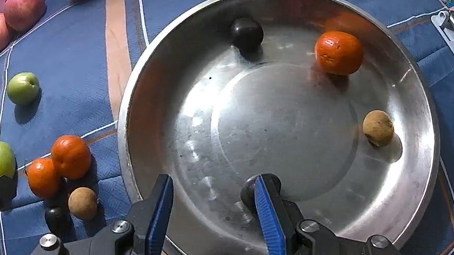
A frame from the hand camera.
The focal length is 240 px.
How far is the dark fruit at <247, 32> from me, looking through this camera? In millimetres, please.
185 mm
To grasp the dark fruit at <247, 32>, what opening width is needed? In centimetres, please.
2.7 cm
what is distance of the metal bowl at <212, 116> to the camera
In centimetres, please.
18.5 cm
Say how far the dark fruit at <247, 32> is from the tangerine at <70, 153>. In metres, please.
0.168 m
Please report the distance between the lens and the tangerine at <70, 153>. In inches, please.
6.5 in
